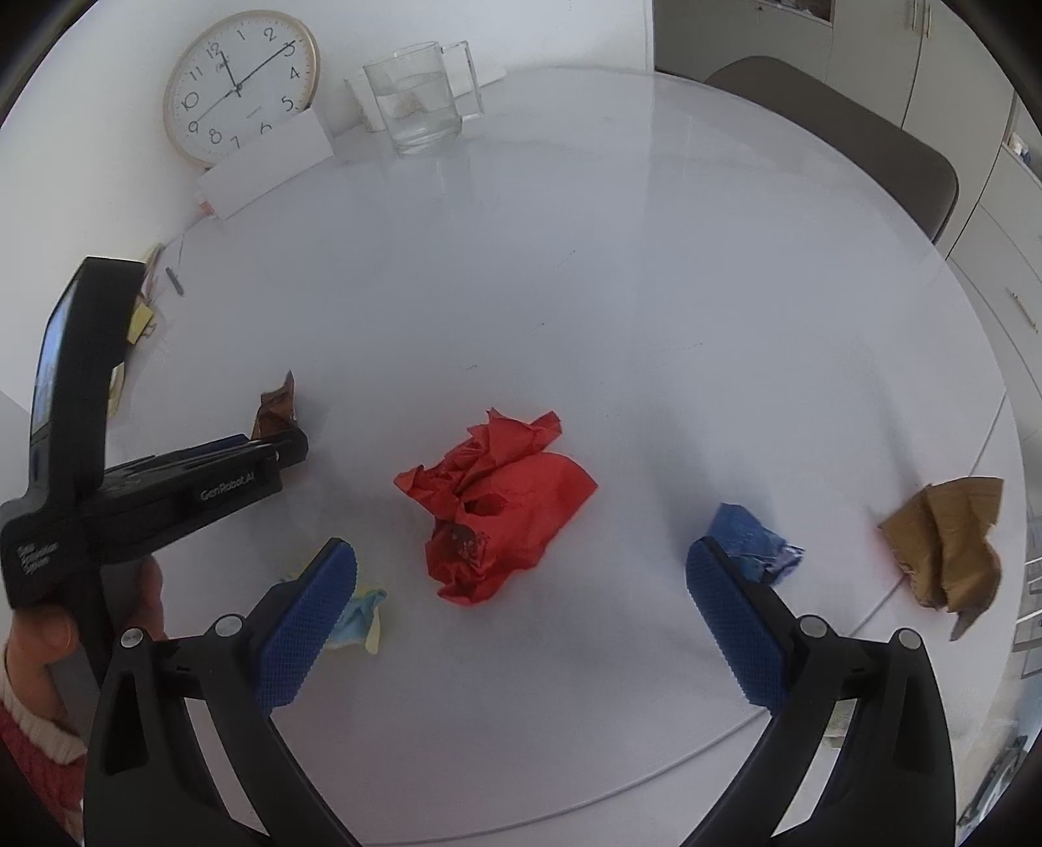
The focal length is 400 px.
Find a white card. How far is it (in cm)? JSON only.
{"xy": [267, 170], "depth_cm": 37.6}
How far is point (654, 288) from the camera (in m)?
0.222
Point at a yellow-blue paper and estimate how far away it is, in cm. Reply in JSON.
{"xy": [359, 613], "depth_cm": 14.8}
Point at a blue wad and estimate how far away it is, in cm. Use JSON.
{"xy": [749, 541], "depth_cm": 12.3}
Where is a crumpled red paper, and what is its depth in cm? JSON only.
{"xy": [495, 496], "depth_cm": 14.5}
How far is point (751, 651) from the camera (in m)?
0.067
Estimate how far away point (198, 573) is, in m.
0.184
